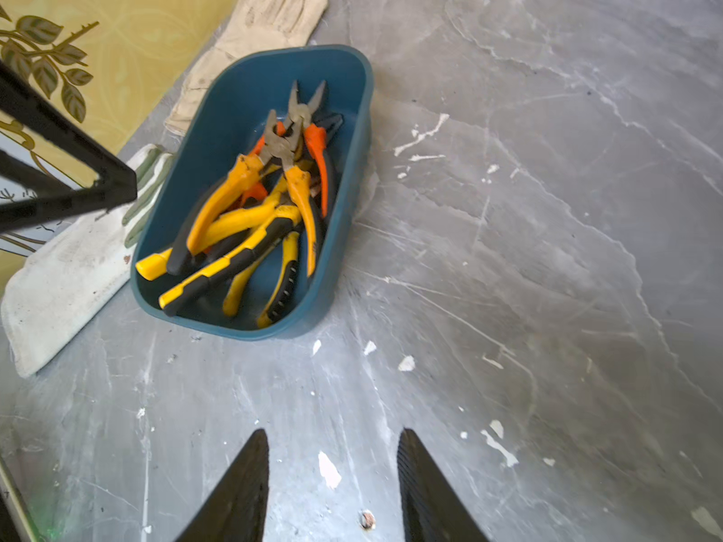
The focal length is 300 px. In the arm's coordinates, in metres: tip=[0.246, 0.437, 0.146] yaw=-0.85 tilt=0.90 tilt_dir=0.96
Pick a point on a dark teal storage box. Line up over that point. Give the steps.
Dark teal storage box: pixel (250, 89)
Where the gripper would land: (381, 428)
Error right in the image ~ -0.108 m
Error up in the image ~ 0.288 m
Image right, in the arm's axes = (cos(yaw), sin(yaw)) = (cos(-0.85), sin(-0.85)) = (0.660, -0.751)
Image up, in the arm's axes = (-sin(yaw), cos(yaw)) = (0.751, 0.660)
Move = error right * image right + error up * image up = -0.108 * (0.660, -0.751) + 0.288 * (0.751, 0.660) = (0.145, 0.271) m
Target = tip + move = (0.246, 0.437) + (0.145, 0.271) = (0.391, 0.708) m
Length of the move = sqrt(0.145**2 + 0.271**2) = 0.307 m
Lined up before the move (within 0.02 m)? 0.307 >= 0.02, so no
